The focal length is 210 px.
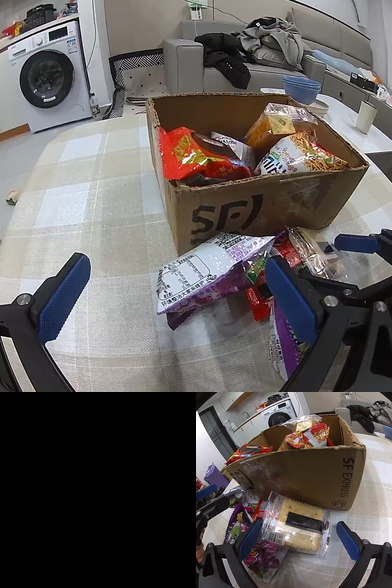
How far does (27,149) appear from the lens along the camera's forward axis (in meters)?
1.49

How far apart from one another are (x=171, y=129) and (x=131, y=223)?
0.15 meters

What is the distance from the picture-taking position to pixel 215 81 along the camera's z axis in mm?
1555

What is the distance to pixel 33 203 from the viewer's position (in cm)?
28.4

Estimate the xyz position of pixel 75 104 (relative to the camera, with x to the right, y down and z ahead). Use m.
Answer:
(-1.098, -0.860, 1.599)

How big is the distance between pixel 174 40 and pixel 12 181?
2.05 metres

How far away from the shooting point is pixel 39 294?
0.06 metres

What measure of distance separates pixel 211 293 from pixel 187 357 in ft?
0.30

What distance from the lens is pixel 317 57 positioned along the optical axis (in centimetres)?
193.6

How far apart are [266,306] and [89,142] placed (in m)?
0.45

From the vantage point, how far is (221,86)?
1601mm

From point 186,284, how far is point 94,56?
1.96 m

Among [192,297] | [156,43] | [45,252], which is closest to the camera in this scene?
[192,297]

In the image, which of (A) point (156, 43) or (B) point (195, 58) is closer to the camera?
(B) point (195, 58)

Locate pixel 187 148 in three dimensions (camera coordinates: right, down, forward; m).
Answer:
(-0.007, -0.041, 0.177)

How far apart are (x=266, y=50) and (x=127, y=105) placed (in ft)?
5.25

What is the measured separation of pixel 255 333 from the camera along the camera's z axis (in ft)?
0.57

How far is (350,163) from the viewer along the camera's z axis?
21.6cm

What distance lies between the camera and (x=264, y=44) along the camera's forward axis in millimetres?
1783

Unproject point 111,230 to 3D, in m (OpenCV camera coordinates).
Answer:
(-0.110, 0.046, 0.259)

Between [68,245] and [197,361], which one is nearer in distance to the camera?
[197,361]

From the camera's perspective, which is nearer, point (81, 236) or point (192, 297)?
point (192, 297)

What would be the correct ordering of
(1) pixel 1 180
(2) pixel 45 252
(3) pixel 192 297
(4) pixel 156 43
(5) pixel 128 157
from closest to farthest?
(3) pixel 192 297 < (2) pixel 45 252 < (5) pixel 128 157 < (1) pixel 1 180 < (4) pixel 156 43
